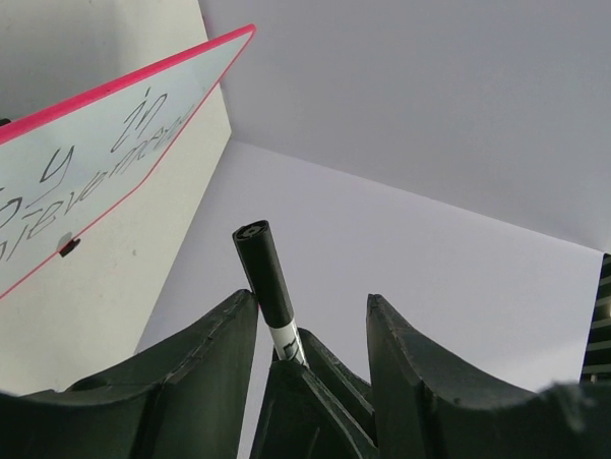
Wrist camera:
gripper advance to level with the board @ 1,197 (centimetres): 10.0
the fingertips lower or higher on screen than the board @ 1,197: lower
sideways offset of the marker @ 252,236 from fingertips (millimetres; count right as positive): -17
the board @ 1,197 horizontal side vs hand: left
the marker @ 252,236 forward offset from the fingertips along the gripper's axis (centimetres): 0.9
